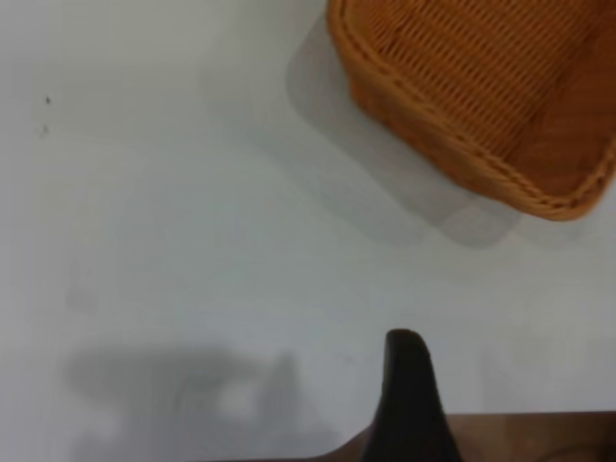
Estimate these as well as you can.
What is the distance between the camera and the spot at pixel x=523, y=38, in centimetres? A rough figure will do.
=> Approx. 46 centimetres.
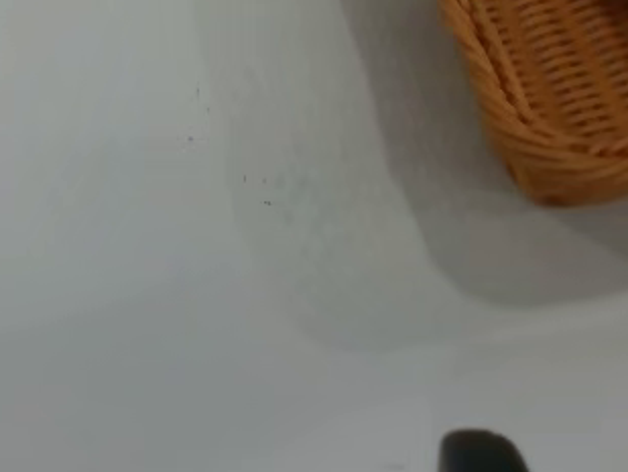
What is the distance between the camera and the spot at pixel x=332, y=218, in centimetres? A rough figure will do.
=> Approx. 48 centimetres.
